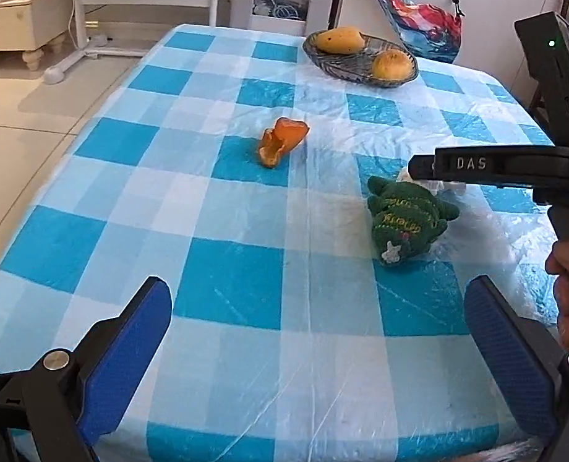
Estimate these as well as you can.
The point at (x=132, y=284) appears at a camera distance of 18.9 centimeters.
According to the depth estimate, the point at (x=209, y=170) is 26.3 centimeters from the camera.
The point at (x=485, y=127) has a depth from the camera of 37.1 centimeters.
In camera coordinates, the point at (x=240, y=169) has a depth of 26.8 centimeters.
